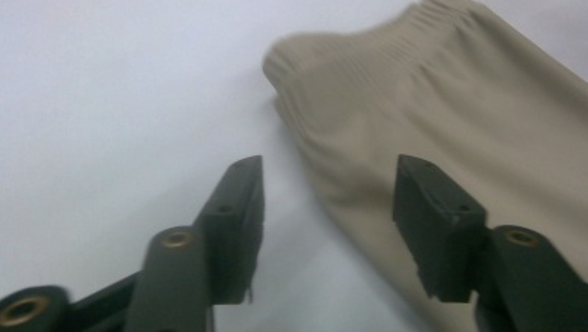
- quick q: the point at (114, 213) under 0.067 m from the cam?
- no
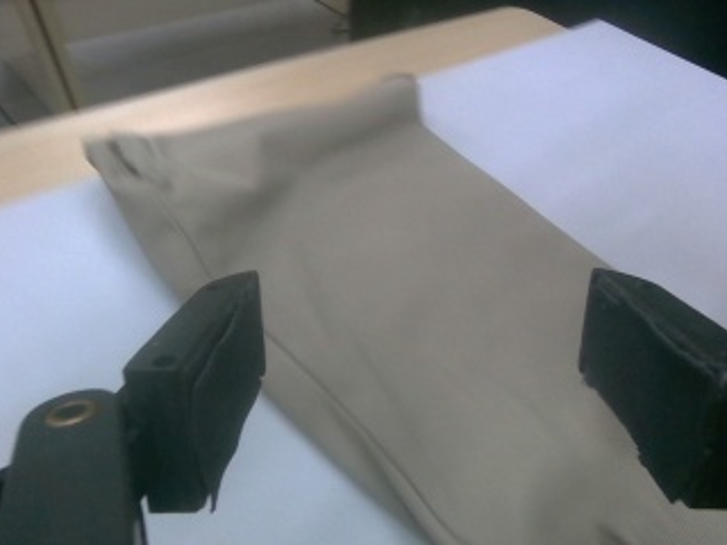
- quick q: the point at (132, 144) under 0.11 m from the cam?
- no
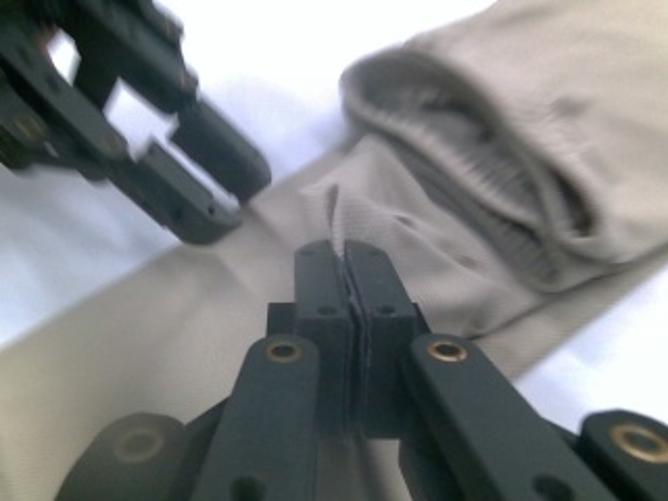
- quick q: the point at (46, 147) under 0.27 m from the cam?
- yes
